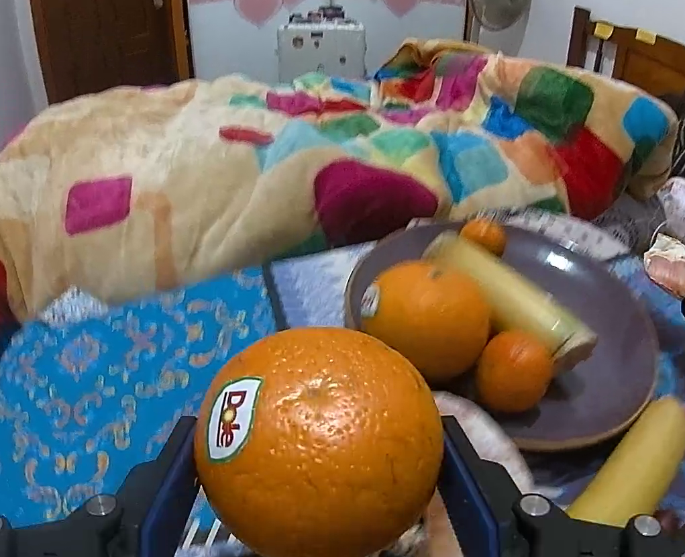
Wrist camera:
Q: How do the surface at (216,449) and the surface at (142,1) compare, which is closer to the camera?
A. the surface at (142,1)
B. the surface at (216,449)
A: B
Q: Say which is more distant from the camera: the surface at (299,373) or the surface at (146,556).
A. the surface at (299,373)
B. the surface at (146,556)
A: A
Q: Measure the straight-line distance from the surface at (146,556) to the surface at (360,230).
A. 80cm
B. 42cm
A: B
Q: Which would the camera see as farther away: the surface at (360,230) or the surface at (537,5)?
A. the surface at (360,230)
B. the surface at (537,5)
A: B
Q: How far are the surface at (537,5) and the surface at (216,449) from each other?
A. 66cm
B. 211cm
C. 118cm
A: B
